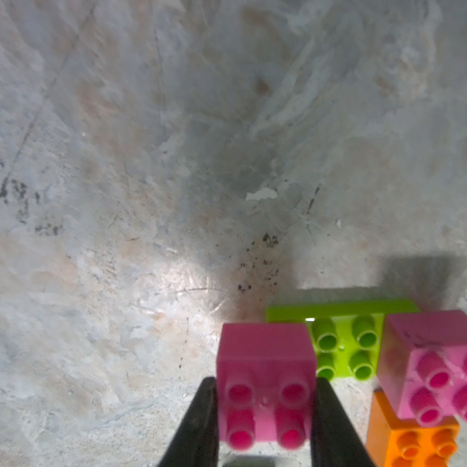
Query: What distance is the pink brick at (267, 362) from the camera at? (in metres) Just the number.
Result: 0.090
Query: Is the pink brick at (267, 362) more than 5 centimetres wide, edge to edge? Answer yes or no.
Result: no
